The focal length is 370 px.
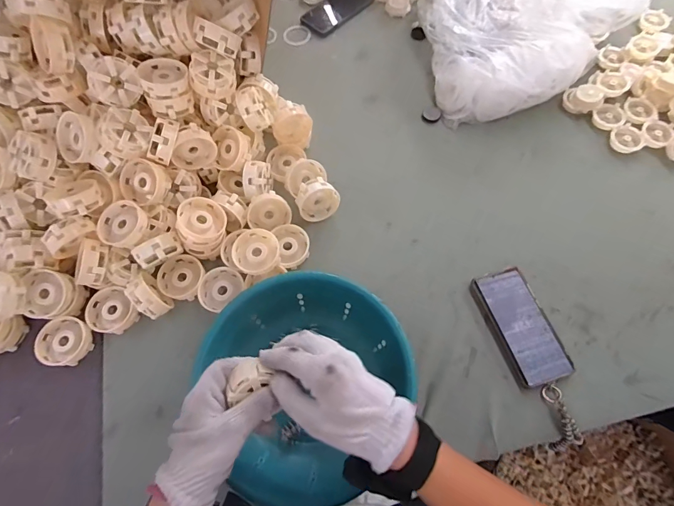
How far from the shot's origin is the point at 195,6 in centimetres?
55.6

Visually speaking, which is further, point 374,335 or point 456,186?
point 456,186

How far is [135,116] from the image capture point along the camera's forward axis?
0.526 m

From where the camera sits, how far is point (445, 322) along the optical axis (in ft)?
1.845

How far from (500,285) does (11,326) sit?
28.35 inches

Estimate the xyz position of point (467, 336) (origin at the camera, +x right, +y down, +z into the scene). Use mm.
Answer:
(195, 125, 556)

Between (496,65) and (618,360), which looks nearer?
(618,360)

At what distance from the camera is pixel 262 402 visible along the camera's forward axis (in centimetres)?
37.0

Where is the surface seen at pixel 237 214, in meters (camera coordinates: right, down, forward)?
(-0.155, -0.060, 0.583)

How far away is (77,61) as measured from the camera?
513 millimetres

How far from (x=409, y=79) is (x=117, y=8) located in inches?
20.14

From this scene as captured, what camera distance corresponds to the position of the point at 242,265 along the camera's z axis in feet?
1.821

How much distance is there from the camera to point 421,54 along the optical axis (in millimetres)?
778

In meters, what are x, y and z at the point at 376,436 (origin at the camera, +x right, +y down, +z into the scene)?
(0.035, 0.161, 0.328)

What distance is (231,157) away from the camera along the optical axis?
592 millimetres

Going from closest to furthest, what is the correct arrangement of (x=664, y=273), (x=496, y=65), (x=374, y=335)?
(x=374, y=335), (x=664, y=273), (x=496, y=65)

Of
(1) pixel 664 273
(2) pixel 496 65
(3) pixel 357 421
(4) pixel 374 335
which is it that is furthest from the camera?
(2) pixel 496 65

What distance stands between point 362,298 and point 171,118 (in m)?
0.386

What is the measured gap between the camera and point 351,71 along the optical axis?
2.530ft

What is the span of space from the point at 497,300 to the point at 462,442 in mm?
210

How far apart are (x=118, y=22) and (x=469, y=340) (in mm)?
680

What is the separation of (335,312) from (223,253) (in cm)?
19.9

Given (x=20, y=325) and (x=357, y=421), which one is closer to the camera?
(x=357, y=421)
